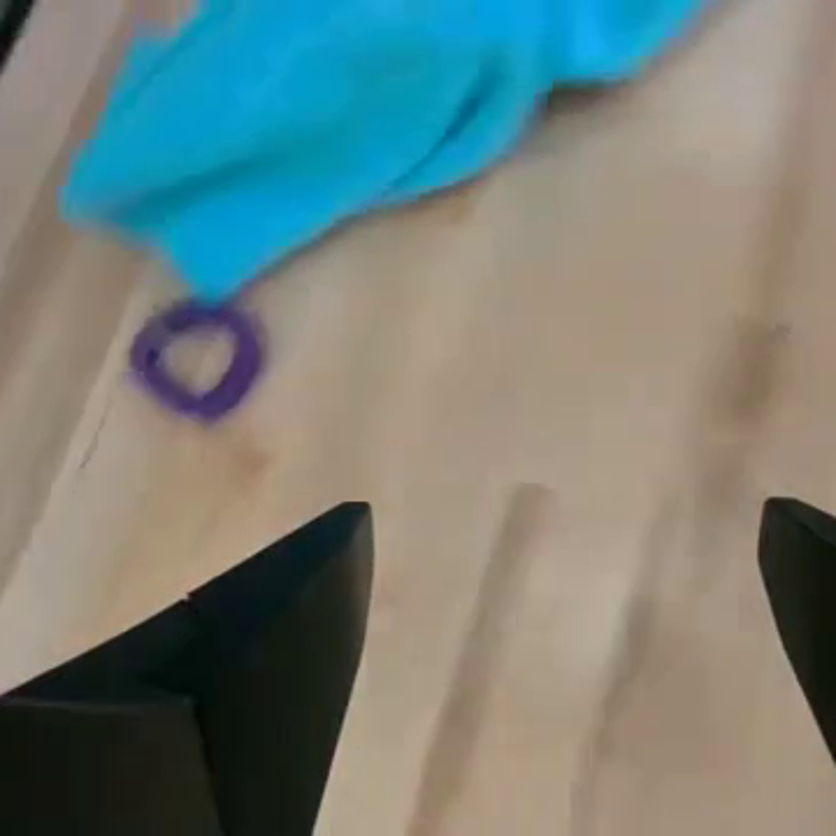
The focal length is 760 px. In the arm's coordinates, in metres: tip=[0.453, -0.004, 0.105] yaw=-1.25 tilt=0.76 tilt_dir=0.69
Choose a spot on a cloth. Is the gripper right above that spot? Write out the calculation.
Cloth: pixel (307, 112)
Going straight down, the gripper lands at: (681, 607)
Gap right in the image ≈ -0.100 m
Gap up in the image ≈ 0.152 m
Image right, in the arm's axes = (cos(yaw), sin(yaw)) = (cos(-1.25), sin(-1.25)) = (0.315, -0.949)
Image up, in the arm's axes = (-sin(yaw), cos(yaw)) = (0.949, 0.315)
Move = gap right × image right + gap up × image up = -0.100 × (0.315, -0.949) + 0.152 × (0.949, 0.315) = (0.113, 0.143) m
New position = tip + move = (0.453, -0.004) + (0.113, 0.143) = (0.566, 0.139) m
Distance to move = √(0.113² + 0.143²) = 0.182 m
Lined up (within 0.02 m)? 0.182 ≥ 0.02, so no
